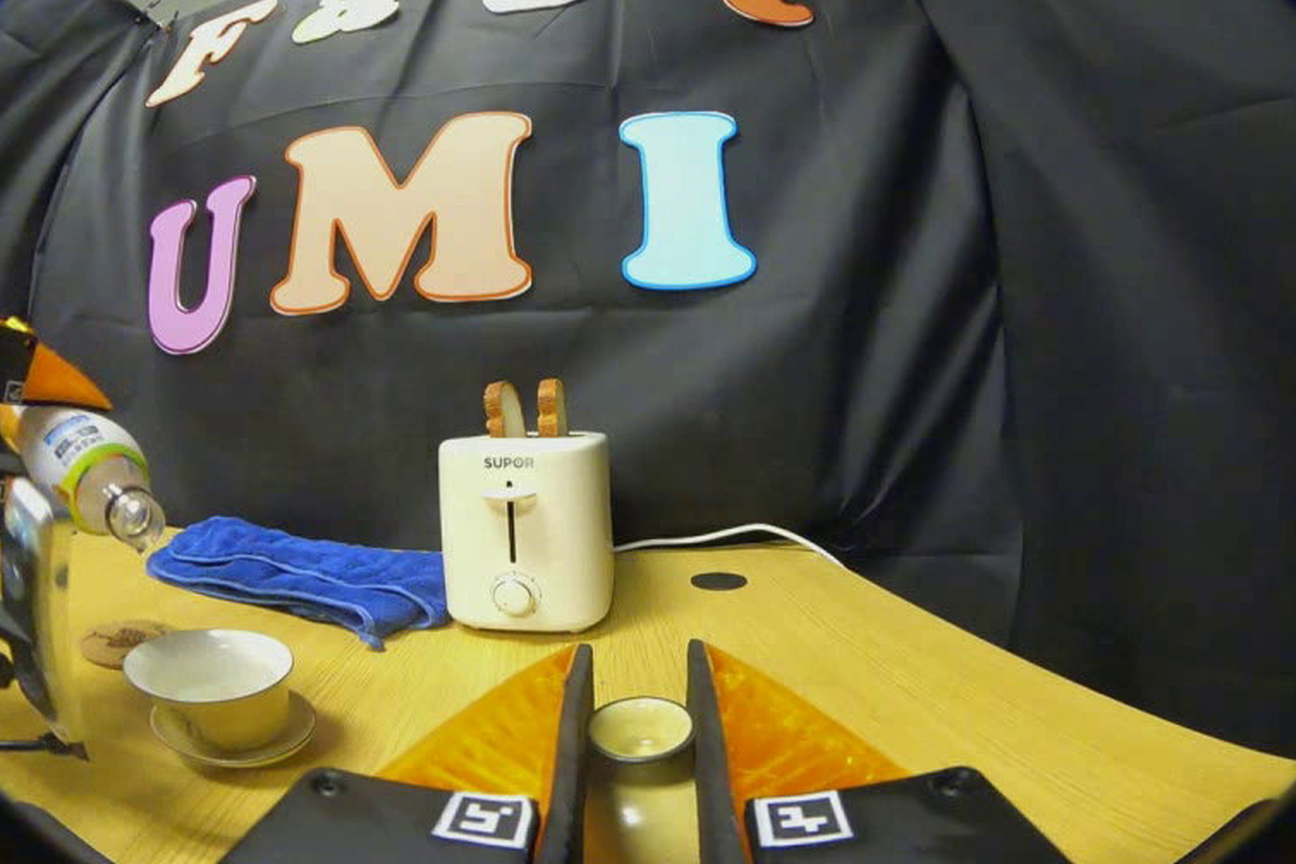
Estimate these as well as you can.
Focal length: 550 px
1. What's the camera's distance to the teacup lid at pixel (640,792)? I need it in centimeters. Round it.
10 centimeters.
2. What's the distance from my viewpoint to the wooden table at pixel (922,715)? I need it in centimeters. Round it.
24 centimeters.
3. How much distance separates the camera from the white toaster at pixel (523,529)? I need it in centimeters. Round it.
40 centimeters.
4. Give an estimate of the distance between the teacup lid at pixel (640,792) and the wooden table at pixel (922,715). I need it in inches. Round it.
9 inches.
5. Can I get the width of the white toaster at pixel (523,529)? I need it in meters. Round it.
0.14 meters.
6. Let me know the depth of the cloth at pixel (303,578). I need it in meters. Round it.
0.41 meters.
